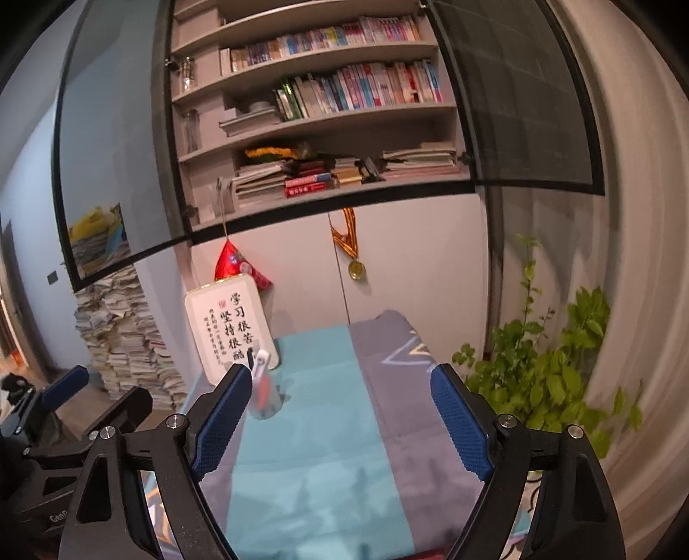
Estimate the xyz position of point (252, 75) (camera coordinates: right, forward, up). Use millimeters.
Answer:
(-327, 677, 795)

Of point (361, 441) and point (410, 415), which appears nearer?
point (361, 441)

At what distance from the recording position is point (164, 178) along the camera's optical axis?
699mm

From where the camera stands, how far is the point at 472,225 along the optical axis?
81.2 cm

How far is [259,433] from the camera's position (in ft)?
1.392

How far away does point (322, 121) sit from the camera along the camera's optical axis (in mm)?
748

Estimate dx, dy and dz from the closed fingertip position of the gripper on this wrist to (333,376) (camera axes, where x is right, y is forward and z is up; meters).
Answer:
(-0.021, 0.425, -0.141)

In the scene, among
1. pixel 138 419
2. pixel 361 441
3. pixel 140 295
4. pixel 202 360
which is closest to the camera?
pixel 138 419

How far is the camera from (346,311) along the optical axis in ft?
3.036

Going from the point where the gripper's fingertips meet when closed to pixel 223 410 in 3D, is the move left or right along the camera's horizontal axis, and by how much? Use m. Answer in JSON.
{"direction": "left", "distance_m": 0.044}

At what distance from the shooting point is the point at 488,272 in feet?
2.870

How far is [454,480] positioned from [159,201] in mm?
1048

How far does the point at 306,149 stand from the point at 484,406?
969 millimetres

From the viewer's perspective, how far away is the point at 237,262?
77.8 centimetres

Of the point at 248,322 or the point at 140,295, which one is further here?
the point at 140,295

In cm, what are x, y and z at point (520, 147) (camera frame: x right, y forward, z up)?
(50.2, 53.6, 41.4)

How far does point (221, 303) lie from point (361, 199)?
0.523m

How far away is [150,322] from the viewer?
0.976 meters

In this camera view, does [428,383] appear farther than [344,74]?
No

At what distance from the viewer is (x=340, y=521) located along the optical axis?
24.9cm

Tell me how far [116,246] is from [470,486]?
1.390 metres

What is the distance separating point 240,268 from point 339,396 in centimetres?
50.3

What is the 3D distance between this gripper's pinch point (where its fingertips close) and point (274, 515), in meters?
0.316

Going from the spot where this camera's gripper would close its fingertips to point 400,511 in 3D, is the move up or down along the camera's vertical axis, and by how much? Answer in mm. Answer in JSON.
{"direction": "down", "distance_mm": 242}

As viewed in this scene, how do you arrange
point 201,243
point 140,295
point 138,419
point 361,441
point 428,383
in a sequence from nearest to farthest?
point 138,419, point 361,441, point 428,383, point 201,243, point 140,295

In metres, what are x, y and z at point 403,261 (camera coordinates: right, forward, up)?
(0.203, 0.861, 0.108)

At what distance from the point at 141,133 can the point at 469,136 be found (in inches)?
44.62
